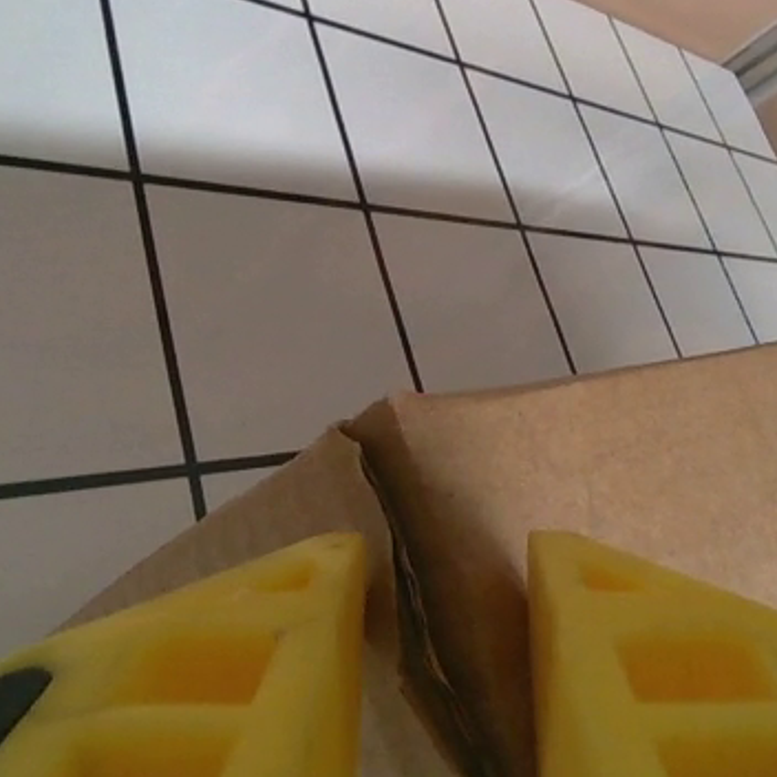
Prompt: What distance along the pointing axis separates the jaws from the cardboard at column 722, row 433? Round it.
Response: Around 0.05 metres

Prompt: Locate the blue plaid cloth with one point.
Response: No blue plaid cloth in this image

